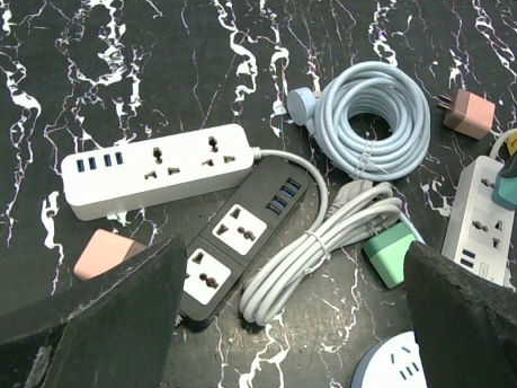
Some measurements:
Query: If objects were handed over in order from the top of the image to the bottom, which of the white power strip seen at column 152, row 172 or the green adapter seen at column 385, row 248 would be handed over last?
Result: the green adapter
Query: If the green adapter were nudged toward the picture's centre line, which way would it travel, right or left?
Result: left
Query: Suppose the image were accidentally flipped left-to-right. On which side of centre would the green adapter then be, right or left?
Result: left
